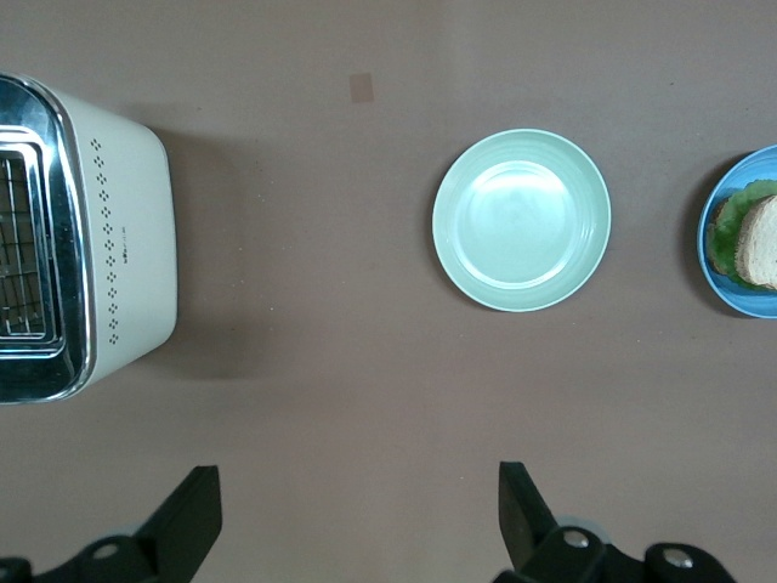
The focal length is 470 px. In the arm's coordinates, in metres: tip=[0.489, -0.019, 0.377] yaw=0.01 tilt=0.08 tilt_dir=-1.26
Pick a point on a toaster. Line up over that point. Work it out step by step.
Toaster: at (88, 227)
Spot straight below the gripper: (375, 296)
Gap right in the picture ≈ -0.214 m
Gap up in the picture ≈ 0.088 m
Picture right, in the arm's axes = (cos(yaw), sin(yaw)) = (cos(0.01), sin(0.01)) = (1.000, 0.010)
Picture up, in the arm's axes = (-sin(yaw), cos(yaw)) = (-0.010, 1.000)
Move = gap right × picture right + gap up × picture up = -0.214 × (1.000, 0.010) + 0.088 × (-0.010, 1.000) = (-0.215, 0.086) m
New position = tip + move = (0.489, -0.019) + (-0.215, 0.086) = (0.274, 0.067) m
Length of the move = √((-0.215)² + 0.086²) = 0.232 m
Lined up before moving (within 0.02 m)? 0.232 ≥ 0.02, so no
